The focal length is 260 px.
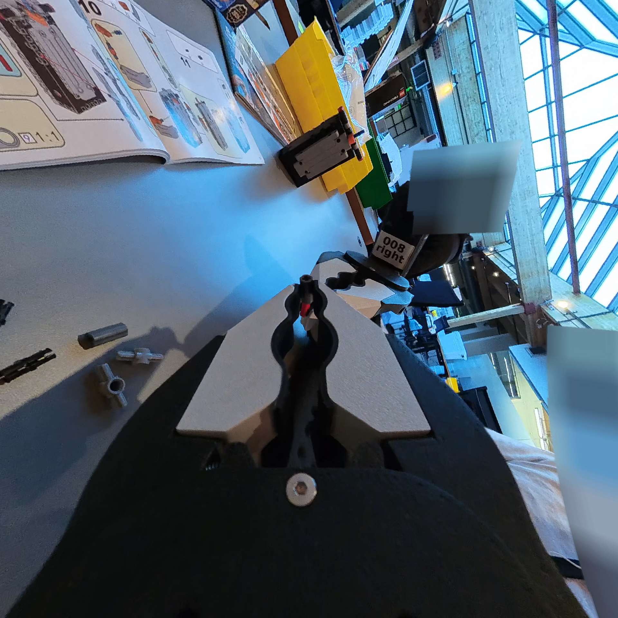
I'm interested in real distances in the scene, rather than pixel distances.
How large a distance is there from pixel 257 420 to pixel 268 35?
769mm

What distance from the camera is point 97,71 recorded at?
0.470 feet

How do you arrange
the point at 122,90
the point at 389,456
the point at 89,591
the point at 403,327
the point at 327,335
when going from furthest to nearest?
the point at 403,327 → the point at 122,90 → the point at 327,335 → the point at 389,456 → the point at 89,591

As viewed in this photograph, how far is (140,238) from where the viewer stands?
162 millimetres

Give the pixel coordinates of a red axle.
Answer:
(304,309)

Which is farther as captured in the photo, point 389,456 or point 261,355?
point 261,355

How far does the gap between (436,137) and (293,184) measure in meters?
4.773

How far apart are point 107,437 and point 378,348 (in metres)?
0.129

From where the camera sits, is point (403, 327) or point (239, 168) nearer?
point (239, 168)

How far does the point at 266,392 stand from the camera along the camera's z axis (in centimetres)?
7.4

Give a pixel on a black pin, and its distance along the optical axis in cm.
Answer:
(26, 362), 10.0 cm

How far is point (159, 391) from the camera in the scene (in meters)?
0.074

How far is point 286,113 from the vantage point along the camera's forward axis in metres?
0.494

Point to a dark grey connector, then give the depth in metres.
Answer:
(306, 282), 0.139 metres

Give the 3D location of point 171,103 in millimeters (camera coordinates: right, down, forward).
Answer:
(-109, -164, 206)

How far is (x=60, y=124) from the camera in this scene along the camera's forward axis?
0.412 feet

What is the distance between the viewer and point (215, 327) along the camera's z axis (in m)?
0.195

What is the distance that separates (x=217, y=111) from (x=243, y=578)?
0.359 m

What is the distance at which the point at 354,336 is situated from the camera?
94mm

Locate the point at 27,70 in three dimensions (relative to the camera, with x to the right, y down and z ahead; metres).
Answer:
(-0.129, -0.110, 0.119)
